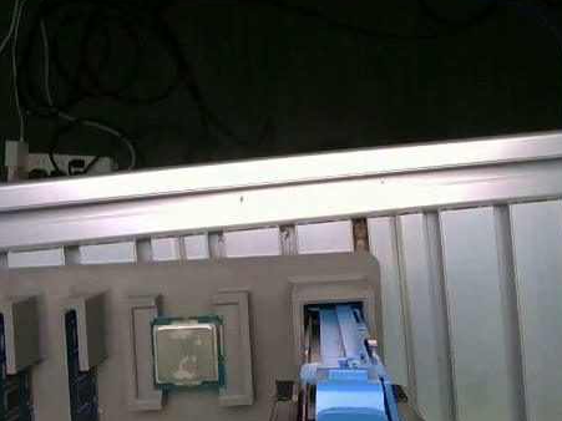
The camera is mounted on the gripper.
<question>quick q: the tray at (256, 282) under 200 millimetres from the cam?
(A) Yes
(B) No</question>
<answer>B</answer>
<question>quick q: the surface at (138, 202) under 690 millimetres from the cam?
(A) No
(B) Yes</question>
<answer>B</answer>
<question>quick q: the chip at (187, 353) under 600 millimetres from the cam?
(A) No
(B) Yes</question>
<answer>B</answer>
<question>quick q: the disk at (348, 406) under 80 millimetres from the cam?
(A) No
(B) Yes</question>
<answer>A</answer>
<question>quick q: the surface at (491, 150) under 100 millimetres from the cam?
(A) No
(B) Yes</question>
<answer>A</answer>
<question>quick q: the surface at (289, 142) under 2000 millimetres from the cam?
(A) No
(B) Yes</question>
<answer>B</answer>
